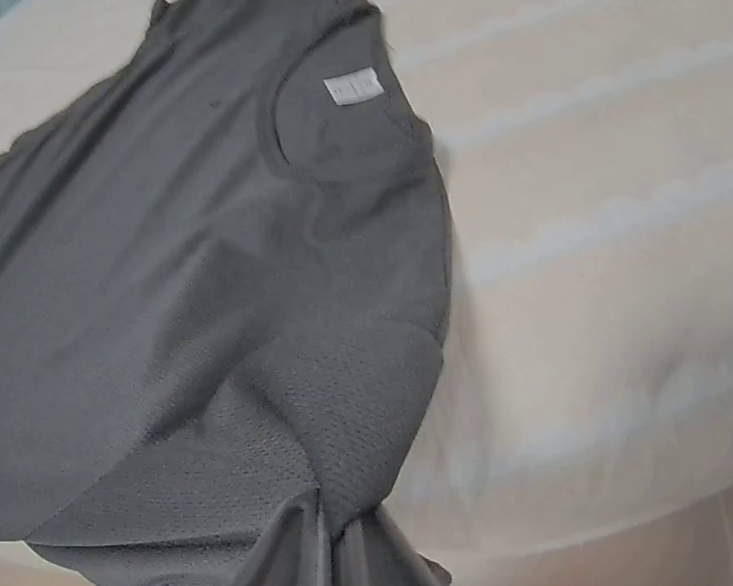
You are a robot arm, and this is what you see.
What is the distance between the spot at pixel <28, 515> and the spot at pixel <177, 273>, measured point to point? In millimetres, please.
175 mm

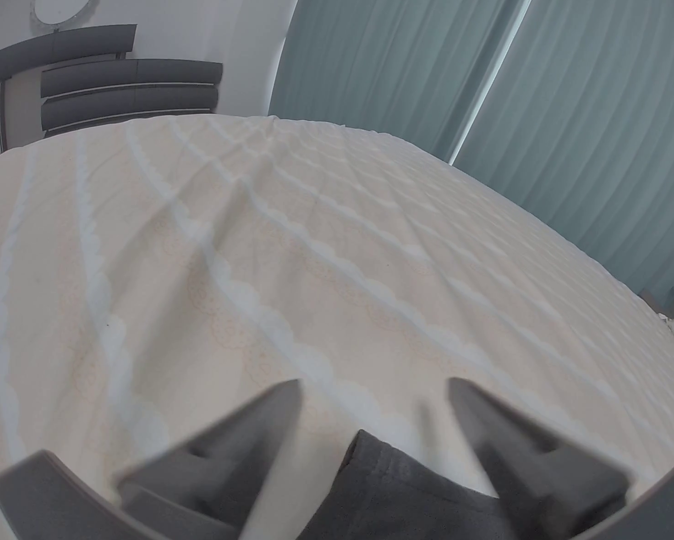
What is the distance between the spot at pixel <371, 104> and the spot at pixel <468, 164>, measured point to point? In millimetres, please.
715 mm

